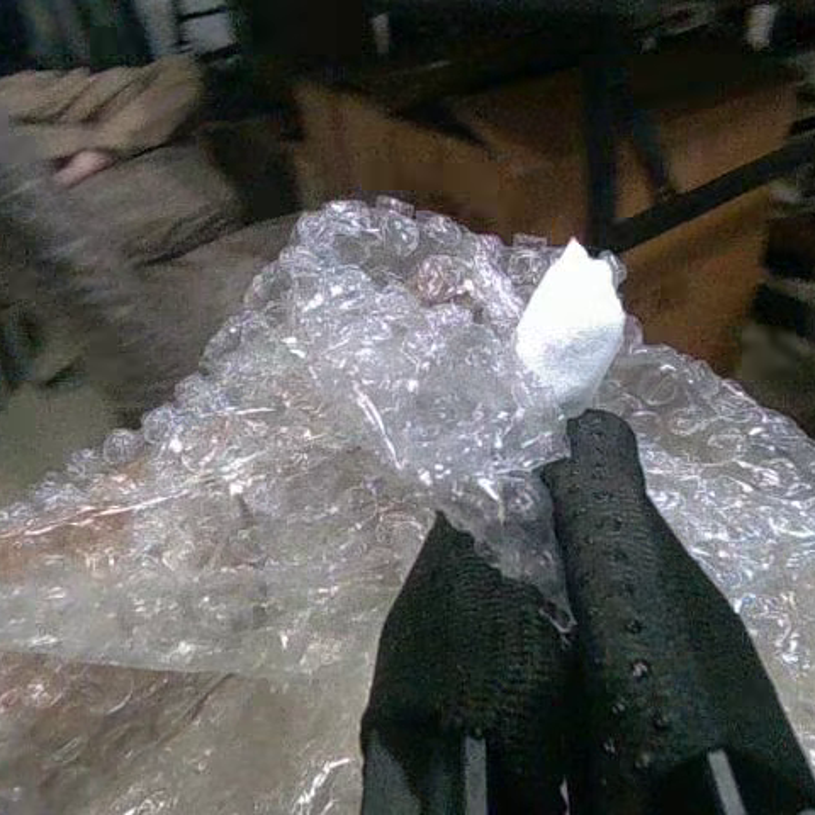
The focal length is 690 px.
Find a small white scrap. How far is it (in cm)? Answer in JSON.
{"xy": [569, 330], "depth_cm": 8.5}
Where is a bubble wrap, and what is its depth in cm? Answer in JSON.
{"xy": [235, 542], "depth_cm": 10.4}
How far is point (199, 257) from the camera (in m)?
0.944
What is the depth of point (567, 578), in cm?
6.6
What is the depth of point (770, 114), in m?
1.003
